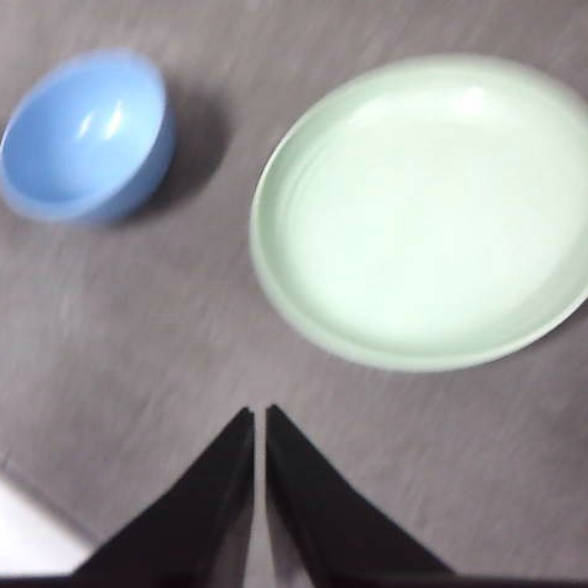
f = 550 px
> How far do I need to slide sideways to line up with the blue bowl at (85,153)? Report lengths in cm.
Left by 13.8 cm
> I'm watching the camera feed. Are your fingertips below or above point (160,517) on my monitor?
Above
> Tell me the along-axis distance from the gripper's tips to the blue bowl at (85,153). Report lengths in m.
0.351 m
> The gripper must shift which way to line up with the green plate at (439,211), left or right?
Right
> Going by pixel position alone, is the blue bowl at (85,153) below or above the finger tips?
Above
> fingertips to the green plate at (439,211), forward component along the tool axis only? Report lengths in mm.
223 mm
